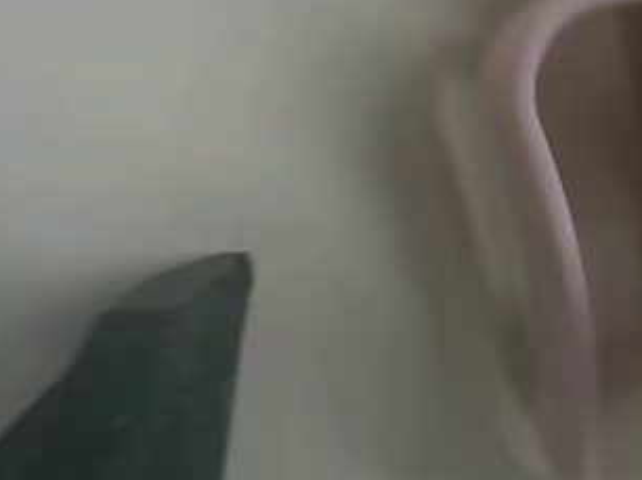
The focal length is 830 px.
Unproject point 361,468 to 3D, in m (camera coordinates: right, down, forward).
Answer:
(0.006, 0.032, 0.116)

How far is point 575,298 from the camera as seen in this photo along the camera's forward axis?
0.095 m

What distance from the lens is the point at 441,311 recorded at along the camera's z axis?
119 mm

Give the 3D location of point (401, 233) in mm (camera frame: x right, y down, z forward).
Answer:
(12, -1, 117)

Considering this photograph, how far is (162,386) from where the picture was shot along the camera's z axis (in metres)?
0.073

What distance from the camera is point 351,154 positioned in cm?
11.4

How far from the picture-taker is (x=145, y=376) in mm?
71

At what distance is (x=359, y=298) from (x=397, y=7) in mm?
41

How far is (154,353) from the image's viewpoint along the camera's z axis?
7.4cm

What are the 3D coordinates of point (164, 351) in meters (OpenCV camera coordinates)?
(-0.013, 0.010, 0.075)

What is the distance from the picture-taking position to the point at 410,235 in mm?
117

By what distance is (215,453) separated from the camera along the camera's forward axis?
0.087 m

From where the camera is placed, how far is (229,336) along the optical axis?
0.302ft
